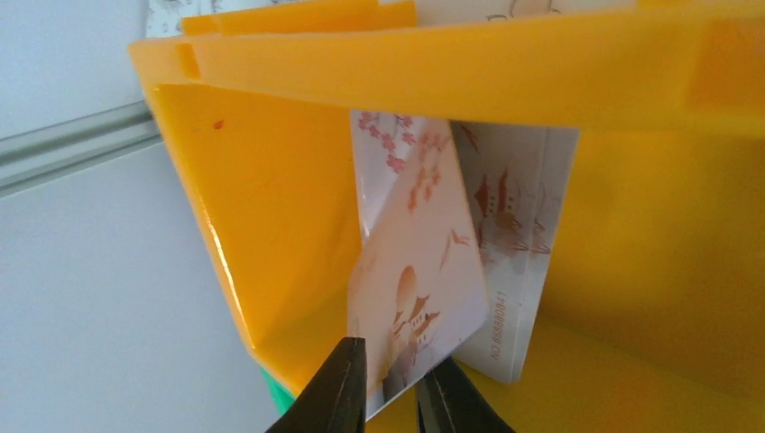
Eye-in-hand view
Horizontal and vertical move so the jaws point at the card at pixel (418, 302)?
Right: 0.6cm, up: 1.8cm

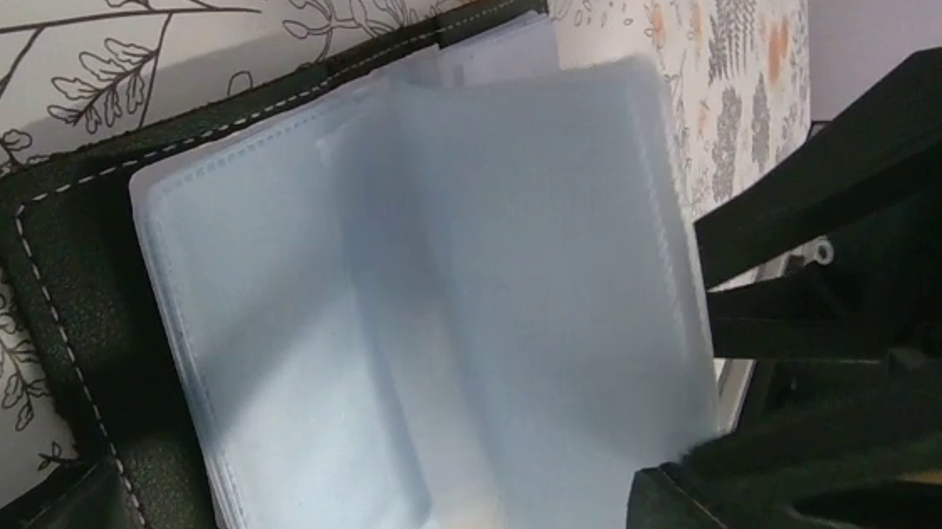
Horizontal and vertical move so the jaws point at the card holder at pixel (56, 209)?
Left: 3.9cm, up: 3.8cm

